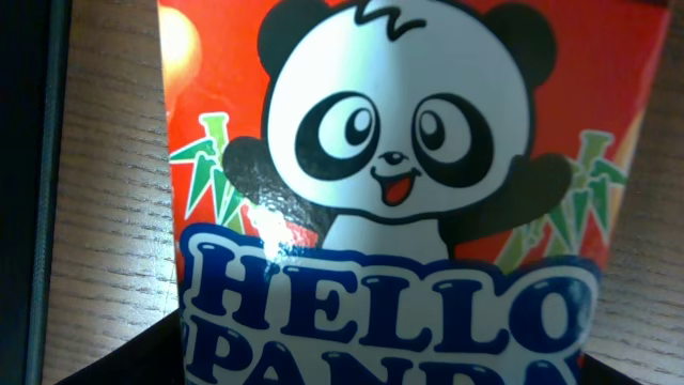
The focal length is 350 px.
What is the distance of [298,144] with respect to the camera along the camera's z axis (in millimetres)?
51

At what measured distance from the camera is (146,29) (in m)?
0.08

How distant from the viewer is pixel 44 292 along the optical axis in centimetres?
9.7

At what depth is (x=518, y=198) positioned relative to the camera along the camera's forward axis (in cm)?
4.9

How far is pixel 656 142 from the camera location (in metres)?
0.09

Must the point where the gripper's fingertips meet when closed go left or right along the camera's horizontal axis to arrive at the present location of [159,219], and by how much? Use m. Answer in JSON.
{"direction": "left", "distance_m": 0.048}

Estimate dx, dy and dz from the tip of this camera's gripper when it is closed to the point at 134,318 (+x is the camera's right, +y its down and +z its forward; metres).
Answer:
(-0.059, 0.002, 0.004)

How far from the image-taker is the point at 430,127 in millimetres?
48

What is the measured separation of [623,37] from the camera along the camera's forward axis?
0.150ft

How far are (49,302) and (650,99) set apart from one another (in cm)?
16.9

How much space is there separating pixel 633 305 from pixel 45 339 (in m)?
0.17

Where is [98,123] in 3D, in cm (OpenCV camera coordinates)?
(-6.0, -1.7, 8.6)

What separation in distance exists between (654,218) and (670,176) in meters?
0.01

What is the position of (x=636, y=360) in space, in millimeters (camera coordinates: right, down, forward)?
(88, 50, 102)

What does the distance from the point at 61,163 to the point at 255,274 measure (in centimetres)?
7.1

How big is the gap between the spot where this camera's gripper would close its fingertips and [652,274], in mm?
88

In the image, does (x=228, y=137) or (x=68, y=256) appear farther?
(x=68, y=256)

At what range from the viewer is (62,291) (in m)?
0.10

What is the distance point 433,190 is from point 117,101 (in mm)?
80

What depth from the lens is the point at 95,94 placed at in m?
0.09

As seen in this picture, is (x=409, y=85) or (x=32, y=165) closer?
(x=409, y=85)

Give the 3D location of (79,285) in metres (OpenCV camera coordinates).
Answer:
(-0.073, 0.026, 0.096)

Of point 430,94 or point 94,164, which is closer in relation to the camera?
point 430,94
